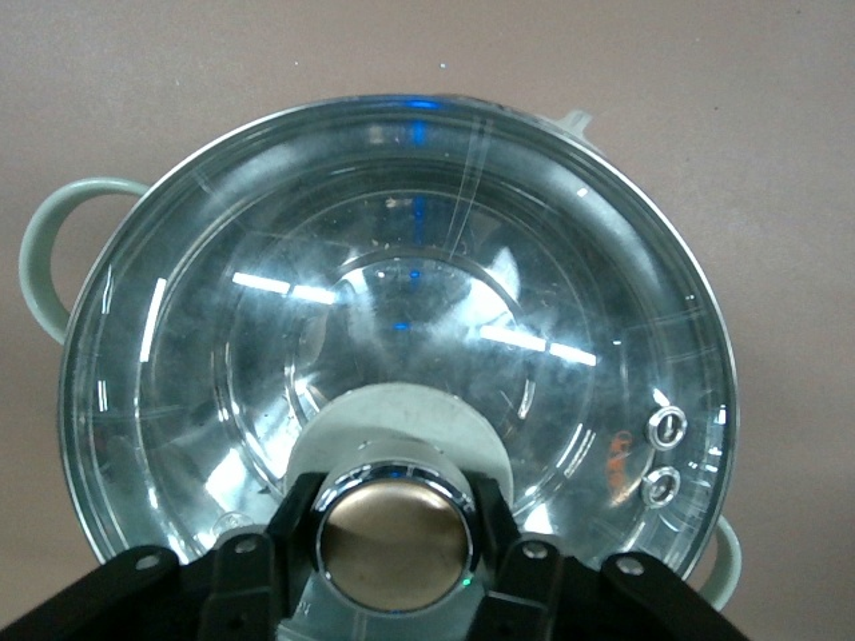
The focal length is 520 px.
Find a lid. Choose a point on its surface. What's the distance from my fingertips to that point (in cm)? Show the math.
Where the fingertips would meet: at (399, 521), depth ≈ 16.4 cm
Lid: at (352, 243), depth ≈ 19.4 cm
Forward = object depth − fingertip depth = 19.4 − 16.4 = 3.0 cm
Right of the fingertips ≈ -1.9 cm
Down from the fingertips ≈ -9.3 cm
Total distance = √(forward² + right² + down²) = √(3.0² + (-1.9)² + (-9.3)²) = 10.0 cm
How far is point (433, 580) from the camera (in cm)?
13.5
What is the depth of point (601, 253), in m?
0.178
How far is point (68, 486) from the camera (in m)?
0.182
